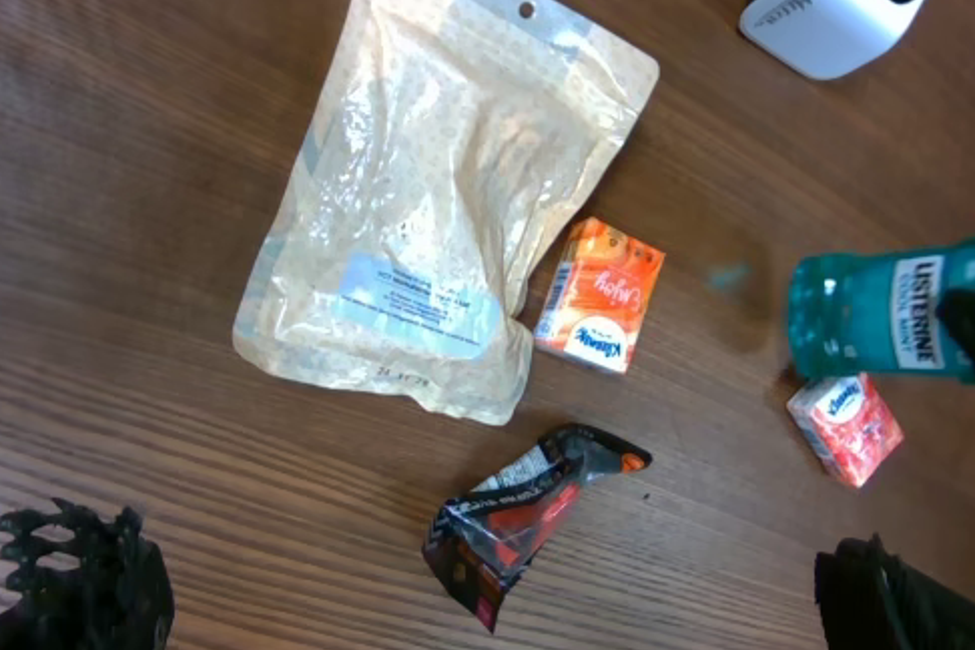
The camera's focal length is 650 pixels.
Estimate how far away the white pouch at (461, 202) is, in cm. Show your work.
Physical size ≈ 13.3 cm
Edge pixels: (303, 145), (555, 237)
Size in the image = √((555 - 303)² + (237 - 145)²) = 268 px
Depth = focal length × physical size / size in the image = 650 × 13.3 / 268 = 32.3 cm
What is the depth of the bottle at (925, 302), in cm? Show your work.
Physical size ≈ 6.4 cm
Edge pixels: (919, 251), (935, 374)
Size in the image = √((935 - 919)² + (374 - 251)²) = 124 px
Depth = focal length × physical size / size in the image = 650 × 6.4 / 124 = 33.5 cm
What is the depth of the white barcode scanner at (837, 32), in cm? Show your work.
Physical size ≈ 9.1 cm
Edge pixels: (743, 32), (903, 32)
Size in the image = 903 - 743 = 160 px
Depth = focal length × physical size / size in the image = 650 × 9.1 / 160 = 37.0 cm
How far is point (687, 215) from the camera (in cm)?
40.6
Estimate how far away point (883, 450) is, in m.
0.440
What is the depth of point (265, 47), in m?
0.309
